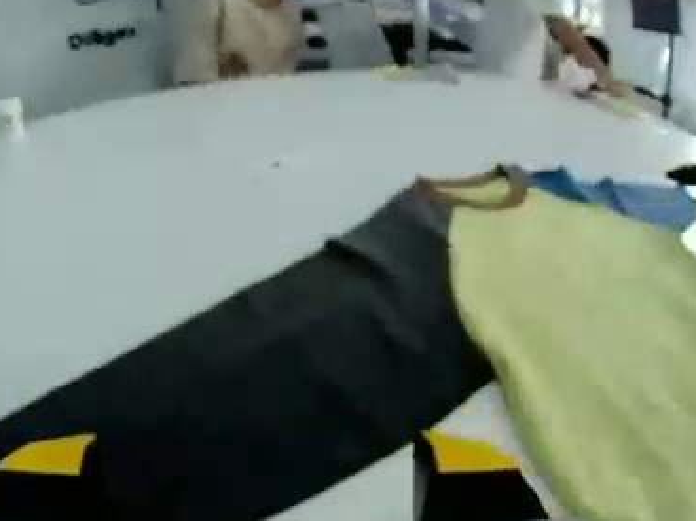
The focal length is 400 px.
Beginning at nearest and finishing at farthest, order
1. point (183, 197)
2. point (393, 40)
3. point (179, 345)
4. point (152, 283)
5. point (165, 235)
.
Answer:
point (179, 345), point (152, 283), point (165, 235), point (183, 197), point (393, 40)

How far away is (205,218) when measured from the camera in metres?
0.316

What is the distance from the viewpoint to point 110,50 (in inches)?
73.82

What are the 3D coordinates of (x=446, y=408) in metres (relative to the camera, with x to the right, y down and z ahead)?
(0.050, 0.070, 0.183)

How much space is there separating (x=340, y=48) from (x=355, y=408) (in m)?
1.805

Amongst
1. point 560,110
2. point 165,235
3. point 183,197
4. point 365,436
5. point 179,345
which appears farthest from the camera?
point 560,110

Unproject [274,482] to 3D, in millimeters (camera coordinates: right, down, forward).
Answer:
(-26, 91, 145)

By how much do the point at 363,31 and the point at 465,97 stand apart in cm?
120.7

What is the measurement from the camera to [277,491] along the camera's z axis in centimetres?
14.2

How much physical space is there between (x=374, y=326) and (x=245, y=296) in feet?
0.263

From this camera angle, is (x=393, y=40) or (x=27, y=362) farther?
(x=393, y=40)

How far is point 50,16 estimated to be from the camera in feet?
4.996

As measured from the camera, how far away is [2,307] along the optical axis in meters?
0.204

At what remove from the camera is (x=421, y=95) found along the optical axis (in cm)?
81.4

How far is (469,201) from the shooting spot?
36.3 cm

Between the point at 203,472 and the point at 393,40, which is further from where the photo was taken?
the point at 393,40

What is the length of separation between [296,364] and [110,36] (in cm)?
253.0

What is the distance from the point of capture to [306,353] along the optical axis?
0.207m

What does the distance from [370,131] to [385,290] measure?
350 millimetres

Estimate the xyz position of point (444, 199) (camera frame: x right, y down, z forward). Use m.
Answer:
(0.090, -0.054, 0.361)

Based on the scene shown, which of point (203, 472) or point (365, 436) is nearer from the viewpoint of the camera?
point (203, 472)

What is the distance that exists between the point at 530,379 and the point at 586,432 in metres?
0.044

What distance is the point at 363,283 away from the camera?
0.849 feet
